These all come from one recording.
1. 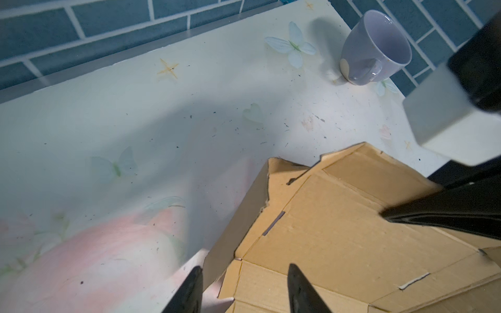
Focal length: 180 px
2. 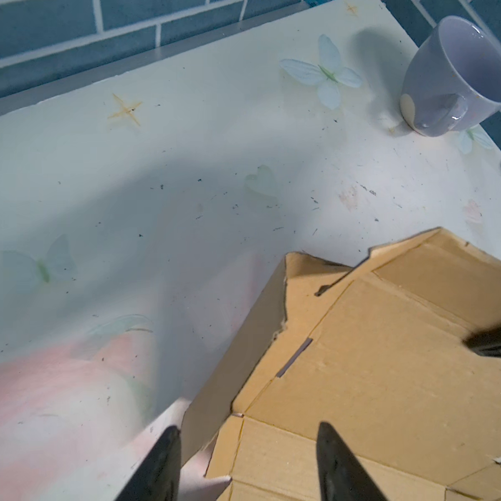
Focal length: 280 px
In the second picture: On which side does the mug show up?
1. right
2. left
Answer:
1
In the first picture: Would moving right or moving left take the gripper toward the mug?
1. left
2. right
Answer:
2
